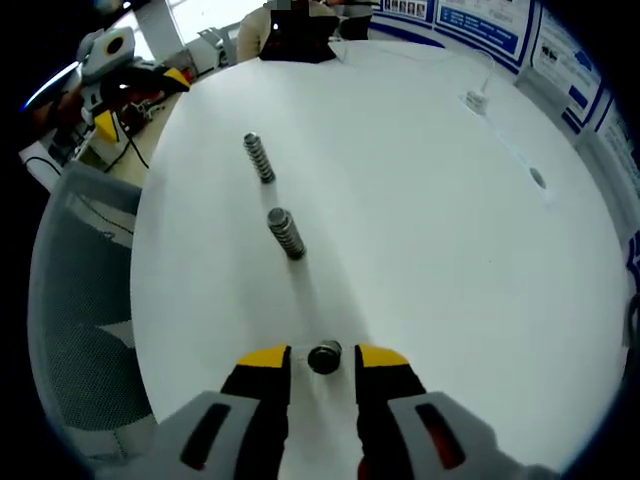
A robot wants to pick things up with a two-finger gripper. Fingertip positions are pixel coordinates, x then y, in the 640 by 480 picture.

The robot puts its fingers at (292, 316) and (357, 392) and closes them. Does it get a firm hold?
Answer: Yes

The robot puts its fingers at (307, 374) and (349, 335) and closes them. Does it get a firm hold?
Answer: Yes

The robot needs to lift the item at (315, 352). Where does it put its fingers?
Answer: [[299, 339], [354, 367]]

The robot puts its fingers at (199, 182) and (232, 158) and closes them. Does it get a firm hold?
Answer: No

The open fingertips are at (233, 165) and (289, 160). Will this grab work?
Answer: Yes

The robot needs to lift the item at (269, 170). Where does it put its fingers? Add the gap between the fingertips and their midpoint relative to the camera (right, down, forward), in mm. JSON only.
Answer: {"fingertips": [[242, 165], [280, 156]], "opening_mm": 38, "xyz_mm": [-58, -81, 178]}

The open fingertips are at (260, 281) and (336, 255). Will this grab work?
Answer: No

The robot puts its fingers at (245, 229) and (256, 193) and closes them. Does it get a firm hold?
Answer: No

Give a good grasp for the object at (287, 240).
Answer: [[282, 261], [295, 217]]

